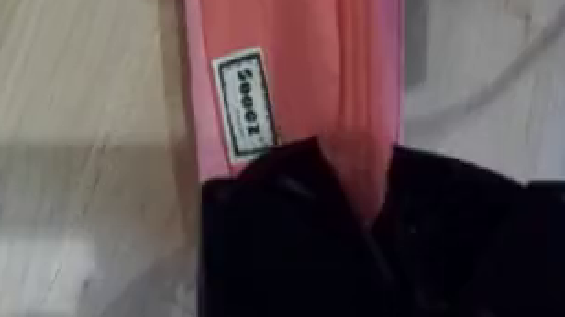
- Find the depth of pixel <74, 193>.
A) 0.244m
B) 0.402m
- A
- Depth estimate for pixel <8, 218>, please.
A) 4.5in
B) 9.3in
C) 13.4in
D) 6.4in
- B
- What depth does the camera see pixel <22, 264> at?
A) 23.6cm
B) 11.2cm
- A
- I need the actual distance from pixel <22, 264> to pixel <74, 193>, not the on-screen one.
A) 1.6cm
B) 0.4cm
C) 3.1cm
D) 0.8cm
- C
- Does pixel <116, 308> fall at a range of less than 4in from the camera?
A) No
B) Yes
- A
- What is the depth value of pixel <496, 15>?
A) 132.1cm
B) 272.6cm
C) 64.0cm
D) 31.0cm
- D
